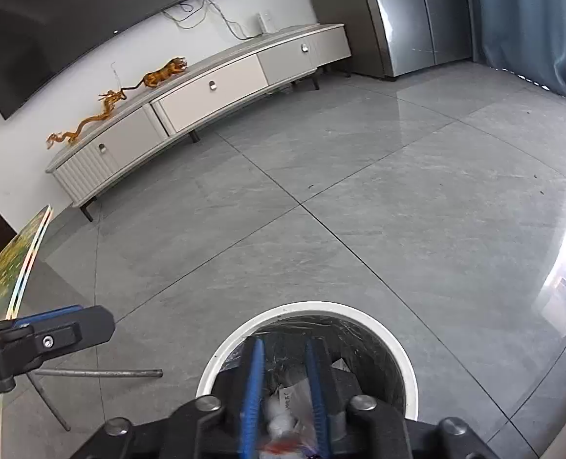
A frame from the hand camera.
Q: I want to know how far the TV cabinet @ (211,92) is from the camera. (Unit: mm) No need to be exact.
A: 1419 millimetres
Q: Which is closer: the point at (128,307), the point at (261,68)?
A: the point at (128,307)
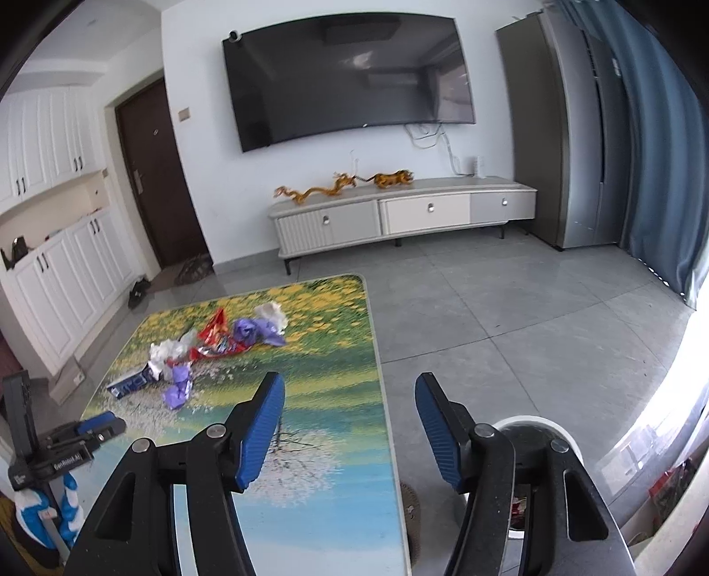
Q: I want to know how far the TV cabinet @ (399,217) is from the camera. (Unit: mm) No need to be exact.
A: 1555 millimetres
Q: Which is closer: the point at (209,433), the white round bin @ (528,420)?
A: the point at (209,433)
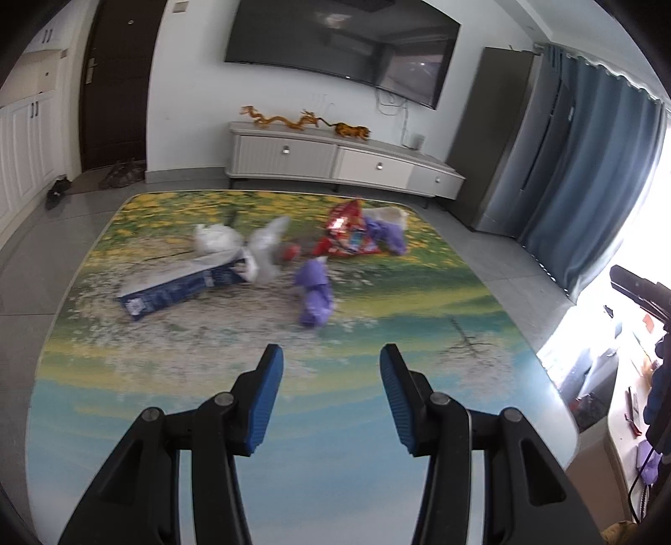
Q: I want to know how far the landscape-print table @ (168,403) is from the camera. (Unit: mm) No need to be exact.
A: 151 millimetres
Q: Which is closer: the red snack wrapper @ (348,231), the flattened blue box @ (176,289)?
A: the flattened blue box
